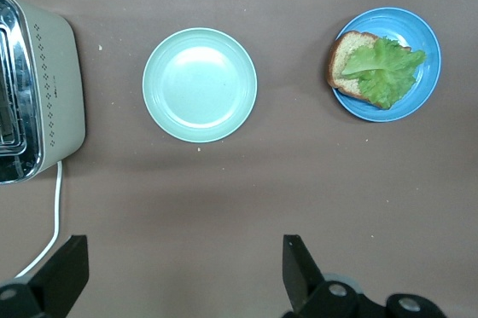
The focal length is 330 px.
Looking at the toaster seen at (x=2, y=87), you'd find the gripper off to the right in this shot.
direction to move the toaster seen at (x=2, y=87) to reach the green plate seen at (x=200, y=84), left or right: right
